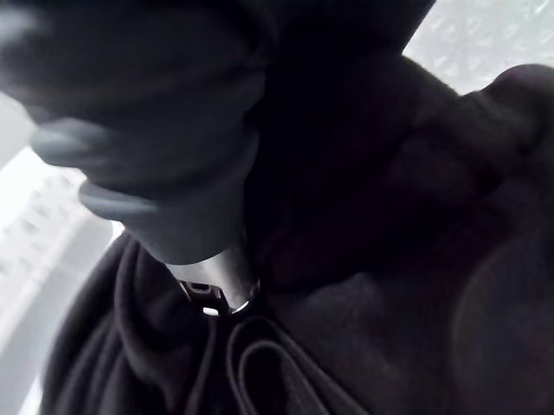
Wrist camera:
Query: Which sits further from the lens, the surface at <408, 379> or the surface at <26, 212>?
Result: For the surface at <26, 212> versus the surface at <408, 379>, the deeper object is the surface at <26, 212>.
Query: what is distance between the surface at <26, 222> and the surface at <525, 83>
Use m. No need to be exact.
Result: The surface at <26, 222> and the surface at <525, 83> are 0.28 meters apart.
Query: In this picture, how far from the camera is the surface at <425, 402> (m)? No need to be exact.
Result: The distance from the camera to the surface at <425, 402> is 0.09 meters.
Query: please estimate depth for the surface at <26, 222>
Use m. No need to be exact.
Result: From the lens, the surface at <26, 222> is about 0.18 meters away.
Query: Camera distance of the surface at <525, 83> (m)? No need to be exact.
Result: The range from the camera to the surface at <525, 83> is 0.10 meters.
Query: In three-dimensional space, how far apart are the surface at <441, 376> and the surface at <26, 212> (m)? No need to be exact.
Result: The direct distance between the surface at <441, 376> and the surface at <26, 212> works out to 0.25 meters.
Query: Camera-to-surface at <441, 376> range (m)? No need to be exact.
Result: The surface at <441, 376> has a depth from the camera of 0.09 meters.
